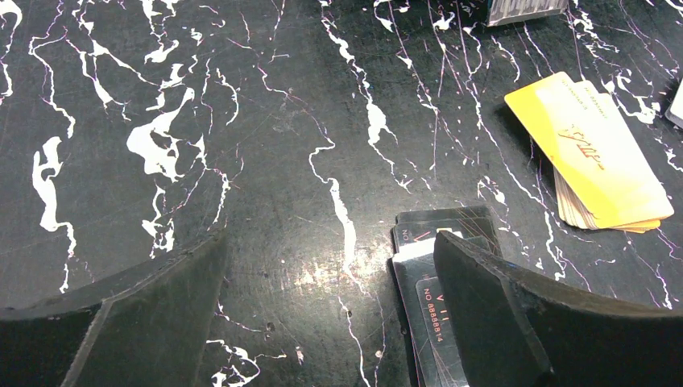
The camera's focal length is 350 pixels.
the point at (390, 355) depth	16.4 cm
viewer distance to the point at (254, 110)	20.4 cm
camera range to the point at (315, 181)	19.2 cm
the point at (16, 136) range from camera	18.2 cm
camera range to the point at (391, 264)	18.0 cm
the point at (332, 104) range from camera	21.1 cm
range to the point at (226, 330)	16.1 cm
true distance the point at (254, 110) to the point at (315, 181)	5.7 cm
